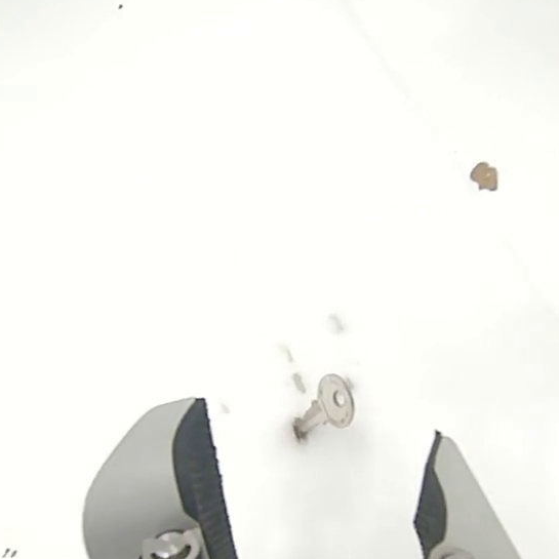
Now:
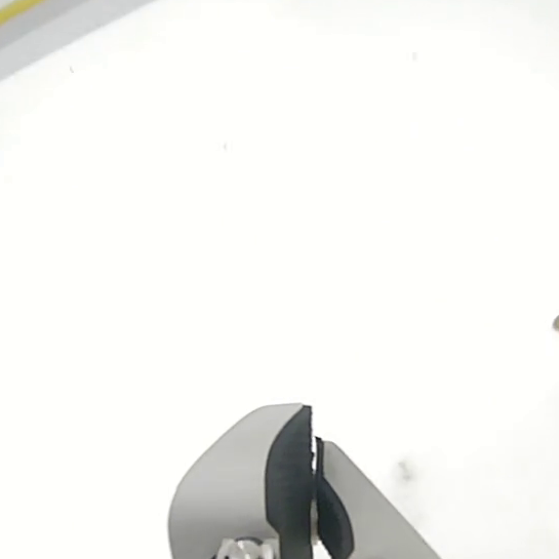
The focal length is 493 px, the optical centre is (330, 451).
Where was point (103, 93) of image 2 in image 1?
out of view
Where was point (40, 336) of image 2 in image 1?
out of view
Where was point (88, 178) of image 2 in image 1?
out of view
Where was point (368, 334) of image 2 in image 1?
[282, 194]
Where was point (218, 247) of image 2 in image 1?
[115, 111]
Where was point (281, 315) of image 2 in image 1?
[189, 179]
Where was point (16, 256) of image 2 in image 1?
out of view
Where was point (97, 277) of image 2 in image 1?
out of view
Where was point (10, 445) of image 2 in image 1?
out of view
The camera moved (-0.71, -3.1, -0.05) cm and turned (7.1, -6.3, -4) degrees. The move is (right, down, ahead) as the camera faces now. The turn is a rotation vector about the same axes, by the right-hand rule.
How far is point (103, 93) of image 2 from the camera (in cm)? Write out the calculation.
Match in image 1: out of view, so can't triangulate
Estimated depth ~ 30.5 cm
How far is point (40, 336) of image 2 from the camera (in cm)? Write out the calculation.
Match in image 1: out of view, so can't triangulate
Estimated depth ~ 25.5 cm
